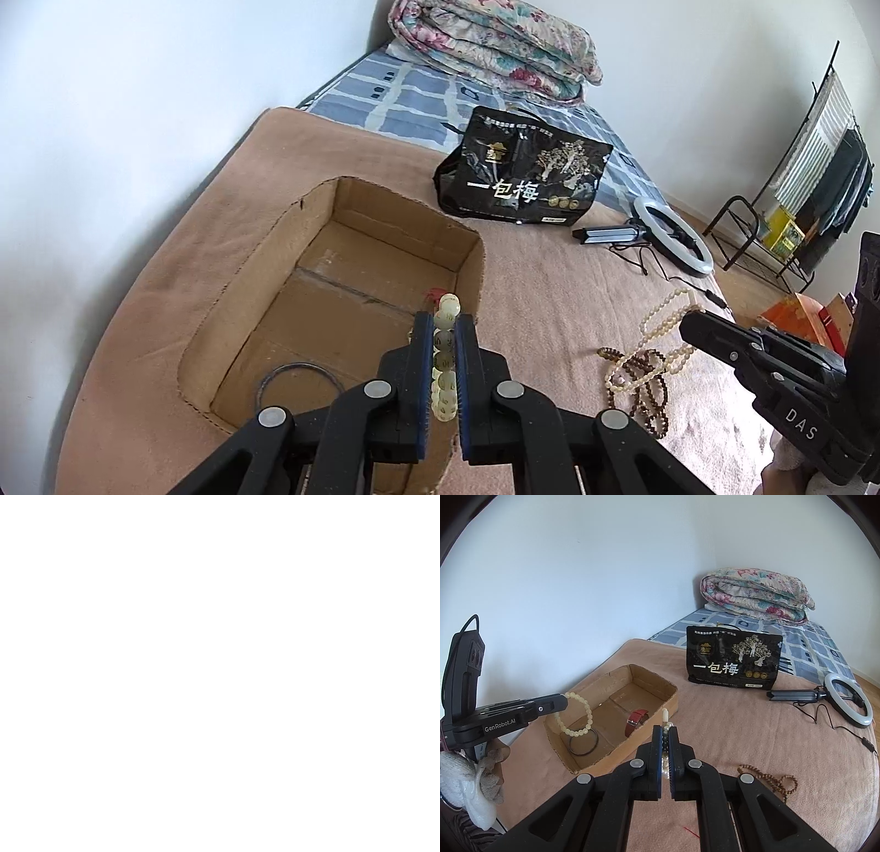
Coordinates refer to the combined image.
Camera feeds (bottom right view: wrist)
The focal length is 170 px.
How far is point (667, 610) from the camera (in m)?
0.805
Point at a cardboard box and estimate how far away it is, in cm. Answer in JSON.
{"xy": [616, 751], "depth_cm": 24.7}
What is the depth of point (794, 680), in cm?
39.5
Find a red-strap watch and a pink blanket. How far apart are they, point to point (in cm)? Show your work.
Red-strap watch: at (636, 717), depth ~ 29.1 cm
Pink blanket: at (743, 728), depth ~ 31.3 cm
Gap in the image plane ~ 21.5 cm
Depth gap = 31.3 - 29.1 = 2.2 cm
Straight-line distance = sqrt(gap in the image plane**2 + depth gap**2) = sqrt(21.5**2 + 2.2**2) = 21.6 cm
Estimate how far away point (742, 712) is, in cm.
34.6
